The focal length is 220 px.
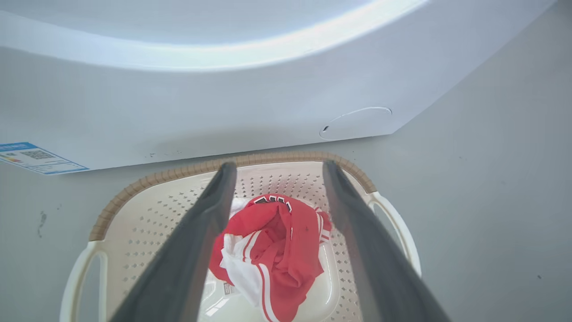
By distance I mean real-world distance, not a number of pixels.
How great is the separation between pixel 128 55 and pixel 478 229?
588 mm

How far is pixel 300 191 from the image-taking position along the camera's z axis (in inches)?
13.17

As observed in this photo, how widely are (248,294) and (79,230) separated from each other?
0.977 feet

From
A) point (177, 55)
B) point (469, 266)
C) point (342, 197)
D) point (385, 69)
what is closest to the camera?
point (342, 197)

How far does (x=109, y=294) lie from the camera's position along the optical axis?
21.3cm

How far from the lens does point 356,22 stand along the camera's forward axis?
182 millimetres

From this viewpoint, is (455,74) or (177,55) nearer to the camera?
(177,55)

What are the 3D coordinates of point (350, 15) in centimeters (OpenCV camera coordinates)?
(5.4, -11.5, 18.1)

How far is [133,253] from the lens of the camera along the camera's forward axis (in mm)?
255

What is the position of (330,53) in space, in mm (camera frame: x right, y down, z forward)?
(41, -91, 198)

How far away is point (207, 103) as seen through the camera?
9.40 inches

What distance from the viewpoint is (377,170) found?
430mm

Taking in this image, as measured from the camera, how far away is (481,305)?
1.169ft

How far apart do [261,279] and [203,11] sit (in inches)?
10.87

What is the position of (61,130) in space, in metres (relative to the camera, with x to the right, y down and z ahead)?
(-0.248, -0.027, 0.237)

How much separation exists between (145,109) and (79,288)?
173 mm

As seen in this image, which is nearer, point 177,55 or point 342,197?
point 342,197

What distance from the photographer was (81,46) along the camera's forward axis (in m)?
0.161

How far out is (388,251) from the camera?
63mm

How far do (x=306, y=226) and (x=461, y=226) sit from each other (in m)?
0.338

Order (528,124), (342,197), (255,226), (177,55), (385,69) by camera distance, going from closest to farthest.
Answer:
(342,197), (177,55), (385,69), (255,226), (528,124)

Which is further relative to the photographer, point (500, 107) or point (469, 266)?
point (500, 107)

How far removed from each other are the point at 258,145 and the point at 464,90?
0.535 m
